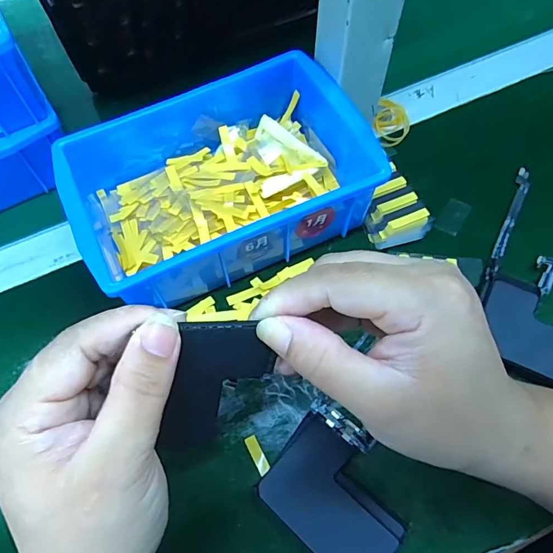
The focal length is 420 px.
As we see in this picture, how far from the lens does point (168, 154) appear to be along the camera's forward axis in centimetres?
35.1

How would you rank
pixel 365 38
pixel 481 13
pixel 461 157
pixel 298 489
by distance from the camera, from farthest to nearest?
1. pixel 481 13
2. pixel 461 157
3. pixel 365 38
4. pixel 298 489

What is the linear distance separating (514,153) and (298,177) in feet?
0.638

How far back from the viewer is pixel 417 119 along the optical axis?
39.2 centimetres

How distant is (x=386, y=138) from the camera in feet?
1.256

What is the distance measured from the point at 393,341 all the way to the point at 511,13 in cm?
179.9

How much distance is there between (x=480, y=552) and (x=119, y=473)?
20.8cm

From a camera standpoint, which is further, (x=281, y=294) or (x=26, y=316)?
(x=26, y=316)

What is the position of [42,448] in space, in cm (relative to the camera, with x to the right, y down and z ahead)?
(-7.7, 5.7, 13.1)

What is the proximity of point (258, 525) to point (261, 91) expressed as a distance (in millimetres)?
308

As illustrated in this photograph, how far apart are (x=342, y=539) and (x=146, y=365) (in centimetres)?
15.7

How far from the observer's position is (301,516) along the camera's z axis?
0.225 metres

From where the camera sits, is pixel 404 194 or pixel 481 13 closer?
pixel 404 194

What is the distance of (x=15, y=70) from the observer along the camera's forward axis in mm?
284

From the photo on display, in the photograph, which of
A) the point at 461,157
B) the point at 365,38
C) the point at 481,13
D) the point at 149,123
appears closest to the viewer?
the point at 365,38

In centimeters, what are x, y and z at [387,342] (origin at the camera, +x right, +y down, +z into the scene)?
(4.1, 2.5, 15.7)

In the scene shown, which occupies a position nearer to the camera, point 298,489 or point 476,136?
point 298,489

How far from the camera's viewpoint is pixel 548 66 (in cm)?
43.0

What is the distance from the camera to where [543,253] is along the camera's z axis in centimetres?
31.4

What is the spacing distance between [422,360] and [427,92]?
342 mm

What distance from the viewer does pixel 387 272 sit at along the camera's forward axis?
0.502 feet

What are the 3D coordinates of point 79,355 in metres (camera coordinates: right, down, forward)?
(-0.069, 0.028, 0.144)

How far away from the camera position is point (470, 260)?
1.053 ft
